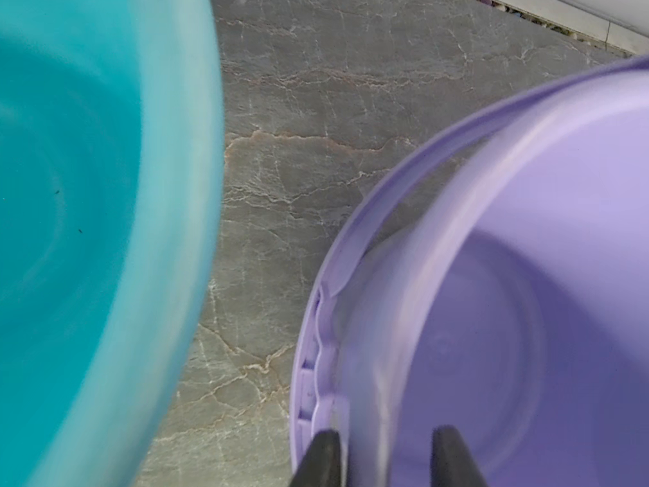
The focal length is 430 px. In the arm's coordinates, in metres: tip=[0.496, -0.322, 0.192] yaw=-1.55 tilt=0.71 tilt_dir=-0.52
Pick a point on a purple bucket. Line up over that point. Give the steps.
Purple bucket: pixel (640, 302)
Where the gripper would land: (259, 338)
Gap right in the picture: about 0.130 m
Gap up in the picture: about 0.024 m
Picture right, in the arm's axes = (cos(yaw), sin(yaw)) = (cos(-1.55), sin(-1.55)) = (0.021, -1.000)
Picture up, in the arm's axes = (-sin(yaw), cos(yaw)) = (1.000, 0.021)
Move = gap right * picture right + gap up * picture up = 0.130 * (0.021, -1.000) + 0.024 * (1.000, 0.021) = (0.027, -0.129) m
Target = tip + move = (0.496, -0.322) + (0.027, -0.129) = (0.523, -0.451) m
Distance to move = sqrt(0.027^2 + (-0.129)^2) = 0.132 m
Lined up to begin with (within 0.02 m)? 0.132 >= 0.02, so no
